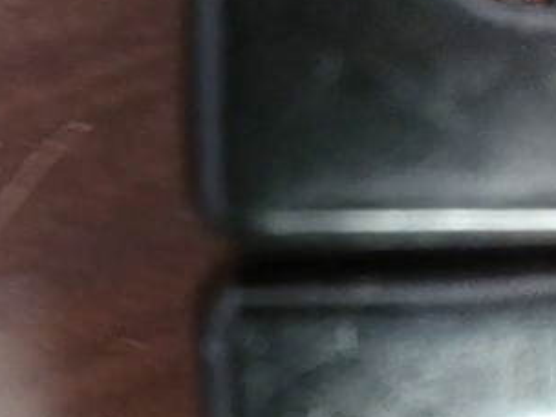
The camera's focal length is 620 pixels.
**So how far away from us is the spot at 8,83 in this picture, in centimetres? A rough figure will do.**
13cm.

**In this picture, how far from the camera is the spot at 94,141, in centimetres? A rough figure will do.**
14cm.

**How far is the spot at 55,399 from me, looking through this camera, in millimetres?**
140mm.

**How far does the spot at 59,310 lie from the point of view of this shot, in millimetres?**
138mm.

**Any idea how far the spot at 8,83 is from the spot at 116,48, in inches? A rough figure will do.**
1in.

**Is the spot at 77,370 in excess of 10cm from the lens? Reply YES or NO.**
YES.

